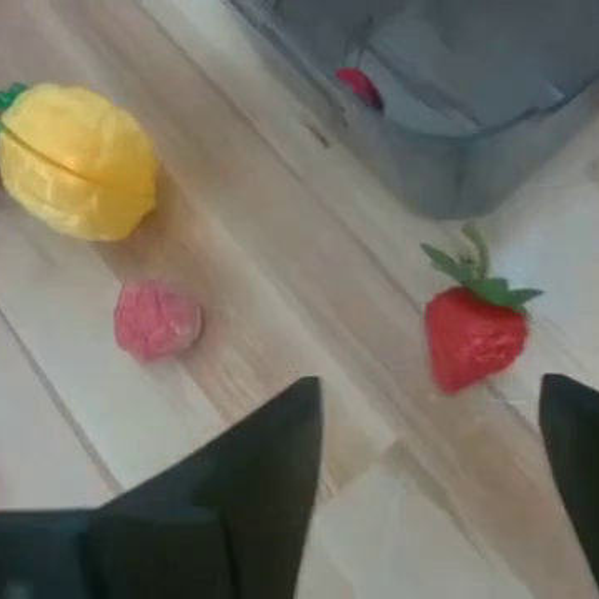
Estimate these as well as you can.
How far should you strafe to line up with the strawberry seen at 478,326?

1.9 cm to the right

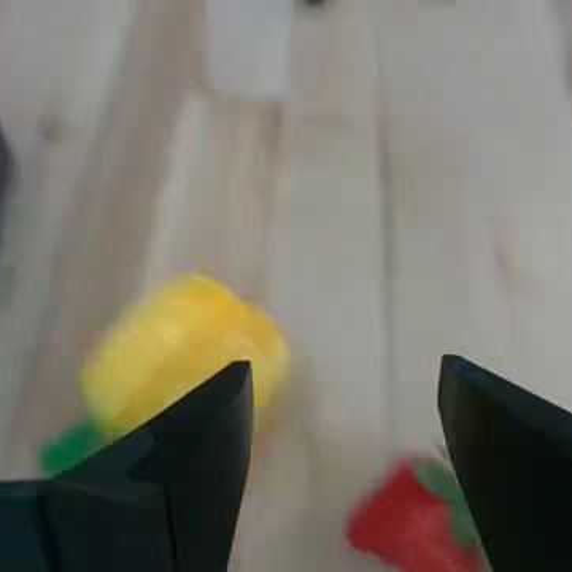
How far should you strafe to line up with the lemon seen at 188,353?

3.7 cm to the left

